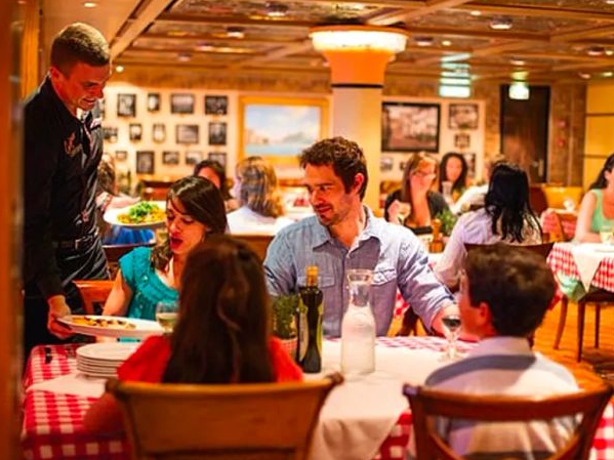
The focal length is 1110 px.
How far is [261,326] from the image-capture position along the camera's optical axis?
94.0 inches

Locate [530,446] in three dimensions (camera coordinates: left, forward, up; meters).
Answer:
(-0.49, 2.41, -0.47)

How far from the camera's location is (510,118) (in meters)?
19.4

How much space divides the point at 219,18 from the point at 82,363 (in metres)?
7.53

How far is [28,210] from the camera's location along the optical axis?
3818 millimetres

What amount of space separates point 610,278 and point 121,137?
37.6 feet

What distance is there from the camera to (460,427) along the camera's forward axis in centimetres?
239

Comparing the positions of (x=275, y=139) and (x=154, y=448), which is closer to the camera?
(x=154, y=448)

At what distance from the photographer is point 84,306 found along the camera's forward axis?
4.06m

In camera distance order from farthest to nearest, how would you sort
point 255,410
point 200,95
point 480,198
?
point 200,95 > point 480,198 > point 255,410

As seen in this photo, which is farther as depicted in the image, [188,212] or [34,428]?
[188,212]

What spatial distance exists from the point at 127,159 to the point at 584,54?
7717 millimetres

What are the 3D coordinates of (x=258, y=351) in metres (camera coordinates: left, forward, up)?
(0.10, 2.39, -0.26)

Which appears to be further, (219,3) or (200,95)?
(200,95)

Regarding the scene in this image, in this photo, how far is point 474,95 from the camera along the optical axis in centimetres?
1918

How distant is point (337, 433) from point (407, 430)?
0.18 metres

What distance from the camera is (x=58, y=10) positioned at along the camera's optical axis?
908cm

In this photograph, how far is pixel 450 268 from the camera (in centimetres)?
630

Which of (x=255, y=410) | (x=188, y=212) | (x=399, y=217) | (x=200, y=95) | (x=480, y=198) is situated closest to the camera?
(x=255, y=410)

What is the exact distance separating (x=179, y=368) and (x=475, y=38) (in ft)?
30.6

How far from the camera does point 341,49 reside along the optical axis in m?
10.5

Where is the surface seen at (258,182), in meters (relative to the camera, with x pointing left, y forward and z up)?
(0.39, 8.89, 0.38)

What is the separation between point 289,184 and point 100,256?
44.5 ft
